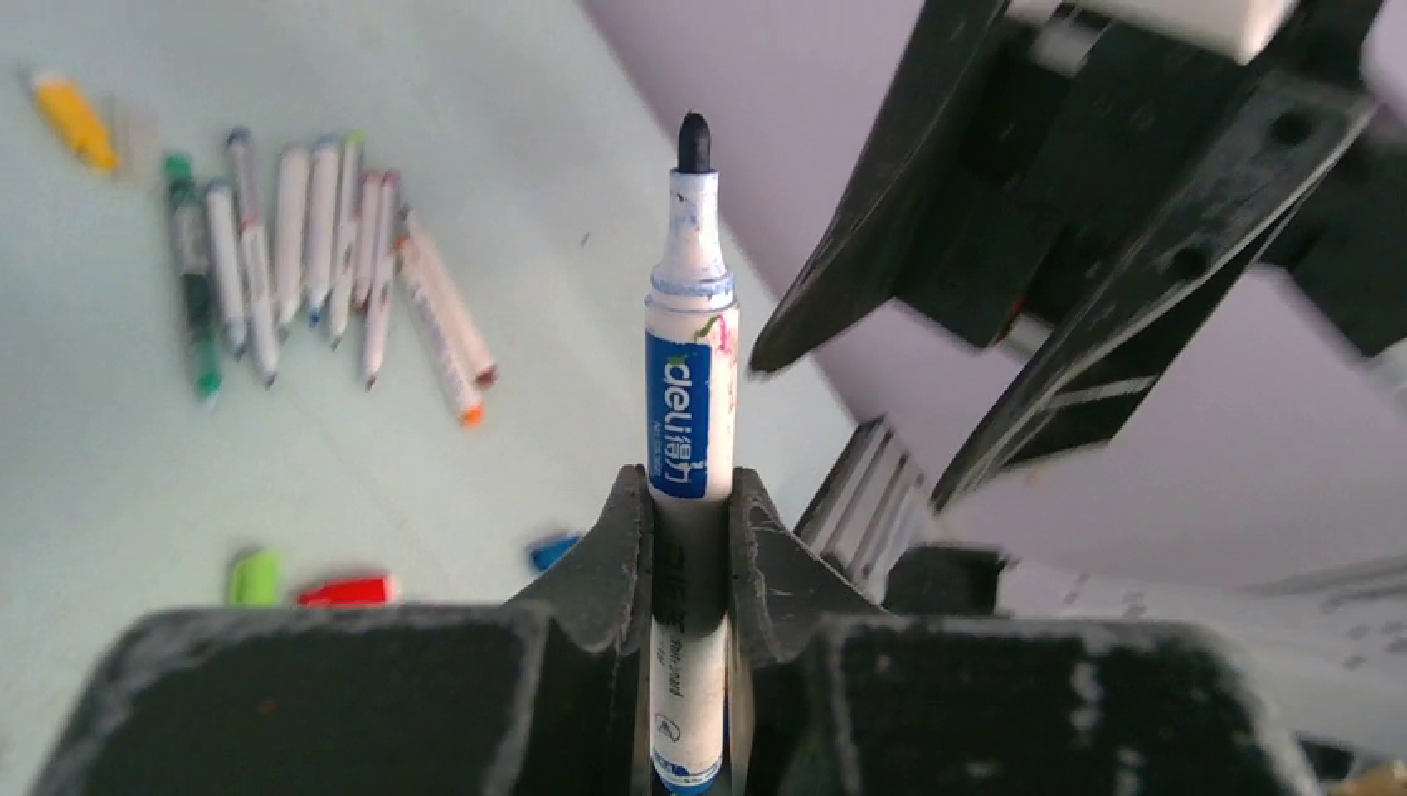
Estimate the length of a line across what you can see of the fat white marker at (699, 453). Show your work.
True size ≈ 1.4 cm
Edge pixels: (649, 453), (732, 453)
Size in the image = 732 - 649 = 83 px
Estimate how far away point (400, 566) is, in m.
0.32
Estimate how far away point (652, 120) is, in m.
0.65
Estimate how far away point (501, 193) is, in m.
0.47
